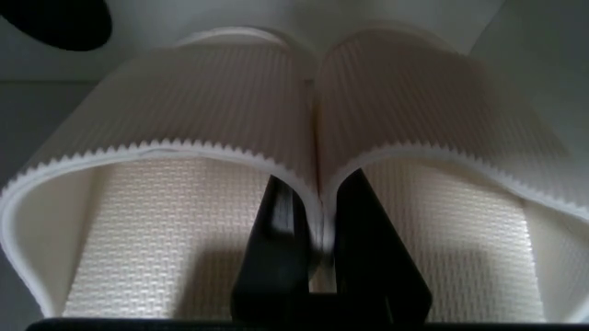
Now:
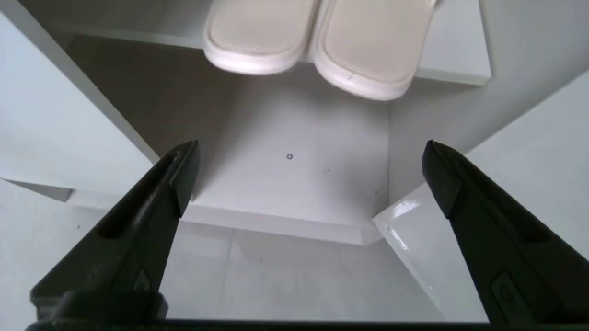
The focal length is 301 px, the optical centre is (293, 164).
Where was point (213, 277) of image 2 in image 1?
out of view
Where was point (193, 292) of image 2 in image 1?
out of view
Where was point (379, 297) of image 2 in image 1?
out of view
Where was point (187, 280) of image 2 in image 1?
out of view
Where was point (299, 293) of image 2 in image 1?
out of view
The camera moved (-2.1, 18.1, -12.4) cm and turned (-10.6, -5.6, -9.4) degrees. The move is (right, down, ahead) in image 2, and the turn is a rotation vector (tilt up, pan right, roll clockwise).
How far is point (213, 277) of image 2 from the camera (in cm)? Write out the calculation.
Same point in image 1: out of view, so can't triangulate
Depth: about 48.1 cm
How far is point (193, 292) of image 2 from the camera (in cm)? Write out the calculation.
Same point in image 1: out of view, so can't triangulate
Depth: about 47.4 cm
